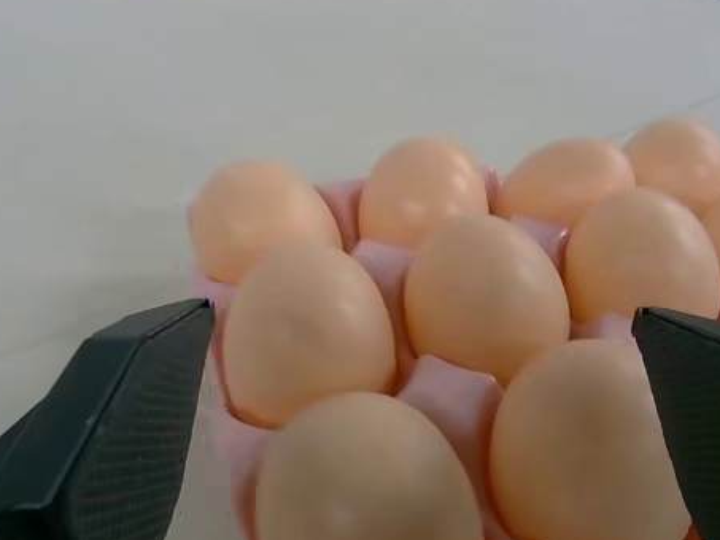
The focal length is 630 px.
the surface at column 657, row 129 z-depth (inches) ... 8.3
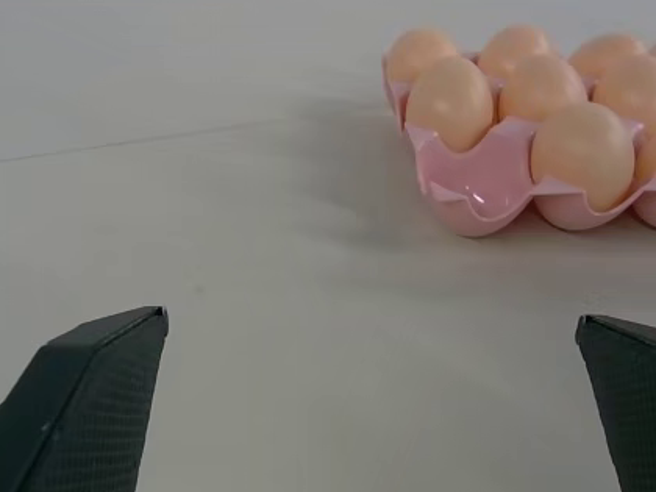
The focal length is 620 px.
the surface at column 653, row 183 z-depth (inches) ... 9.6
